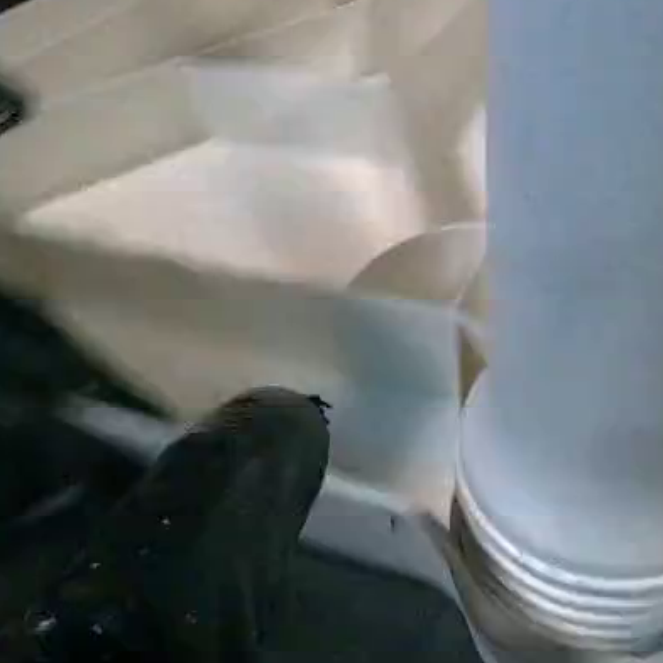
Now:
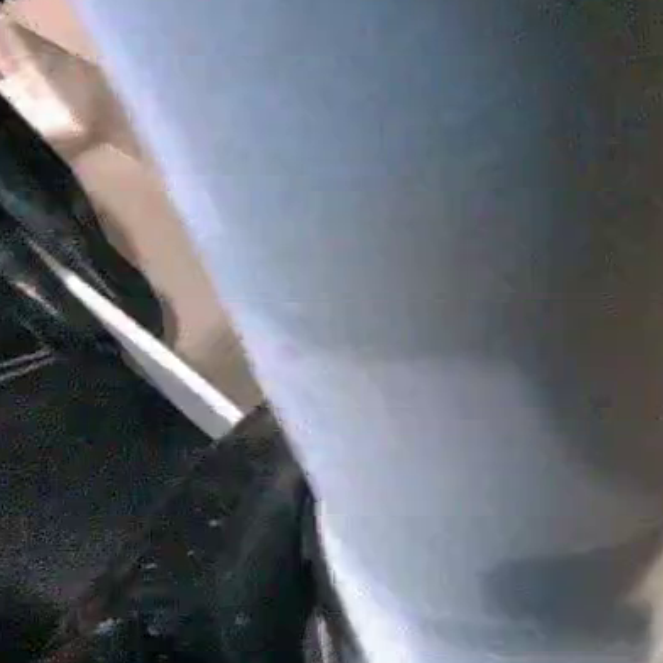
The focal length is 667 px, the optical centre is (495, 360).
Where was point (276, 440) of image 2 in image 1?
on the gripper
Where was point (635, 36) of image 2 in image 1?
out of view
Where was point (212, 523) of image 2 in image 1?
on the gripper
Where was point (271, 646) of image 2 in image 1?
on the gripper
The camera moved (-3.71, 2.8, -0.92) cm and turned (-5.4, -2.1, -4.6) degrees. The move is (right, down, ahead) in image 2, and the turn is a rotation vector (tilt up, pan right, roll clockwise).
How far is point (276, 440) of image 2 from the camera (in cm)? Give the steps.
Match in image 1: it moves with the camera, so can't triangulate
Depth by eye ≈ 8.0 cm
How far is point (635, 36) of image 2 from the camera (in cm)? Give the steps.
Match in image 1: out of view, so can't triangulate
Depth by eye ≈ 3.4 cm
